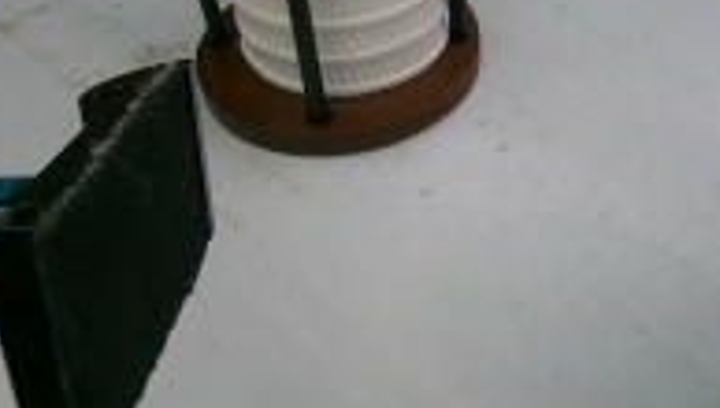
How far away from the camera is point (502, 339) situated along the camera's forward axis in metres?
0.220

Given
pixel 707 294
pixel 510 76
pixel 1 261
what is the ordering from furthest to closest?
1. pixel 510 76
2. pixel 707 294
3. pixel 1 261

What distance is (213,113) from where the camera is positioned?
0.294 metres

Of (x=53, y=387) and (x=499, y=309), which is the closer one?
(x=53, y=387)

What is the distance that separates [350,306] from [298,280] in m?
0.019

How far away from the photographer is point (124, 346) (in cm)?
8.6

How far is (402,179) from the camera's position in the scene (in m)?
0.265

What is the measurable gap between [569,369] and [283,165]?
118mm

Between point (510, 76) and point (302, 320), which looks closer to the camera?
point (302, 320)

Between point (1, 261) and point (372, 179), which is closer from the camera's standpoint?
point (1, 261)

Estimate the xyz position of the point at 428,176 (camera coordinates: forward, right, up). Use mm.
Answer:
(265, 23, 9)

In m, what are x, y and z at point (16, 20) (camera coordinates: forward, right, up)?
(0.357, -0.147, 0.080)

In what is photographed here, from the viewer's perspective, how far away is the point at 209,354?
22.8 centimetres

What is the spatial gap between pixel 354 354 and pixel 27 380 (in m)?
0.151

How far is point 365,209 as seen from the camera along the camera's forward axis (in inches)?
10.18

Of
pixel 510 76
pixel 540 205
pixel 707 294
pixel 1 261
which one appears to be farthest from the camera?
pixel 510 76

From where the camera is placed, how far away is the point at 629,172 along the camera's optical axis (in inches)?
10.10

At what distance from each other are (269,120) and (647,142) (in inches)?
5.04

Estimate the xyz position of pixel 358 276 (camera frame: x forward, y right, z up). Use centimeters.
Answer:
(24.0, 0.0, -2.1)

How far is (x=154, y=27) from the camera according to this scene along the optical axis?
0.342 metres

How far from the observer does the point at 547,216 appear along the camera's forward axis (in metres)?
0.248

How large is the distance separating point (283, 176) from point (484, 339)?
9.1cm

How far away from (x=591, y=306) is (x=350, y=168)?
0.303 ft
